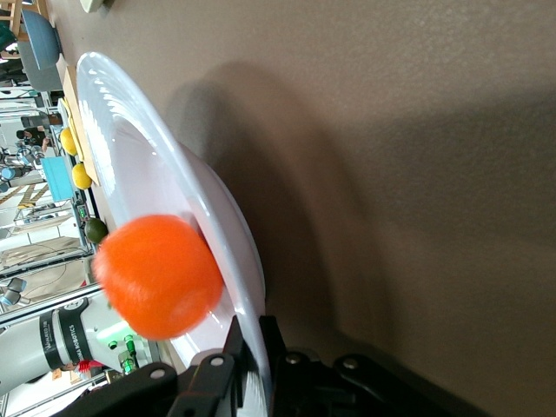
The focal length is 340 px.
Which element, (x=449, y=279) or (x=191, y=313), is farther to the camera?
(x=191, y=313)

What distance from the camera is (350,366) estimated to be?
0.110m

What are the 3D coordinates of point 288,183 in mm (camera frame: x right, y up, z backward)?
(3, 10, -133)

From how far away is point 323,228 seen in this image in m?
0.122

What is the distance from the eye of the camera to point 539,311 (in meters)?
0.068

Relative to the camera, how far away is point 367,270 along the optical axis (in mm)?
108

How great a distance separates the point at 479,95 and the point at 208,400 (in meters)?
0.098

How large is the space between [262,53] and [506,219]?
0.099 meters

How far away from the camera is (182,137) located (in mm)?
227

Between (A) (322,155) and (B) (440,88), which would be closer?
(B) (440,88)

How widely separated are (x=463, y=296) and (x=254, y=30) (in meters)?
0.114

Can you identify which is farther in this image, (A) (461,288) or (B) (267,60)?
(B) (267,60)

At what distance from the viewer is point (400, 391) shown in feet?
0.322

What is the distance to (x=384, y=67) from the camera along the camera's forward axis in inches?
3.30

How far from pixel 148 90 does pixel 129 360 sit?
0.604 m

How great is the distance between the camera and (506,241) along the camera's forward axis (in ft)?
0.228

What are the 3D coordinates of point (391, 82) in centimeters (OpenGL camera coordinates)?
(2.8, 3.2, -8.3)
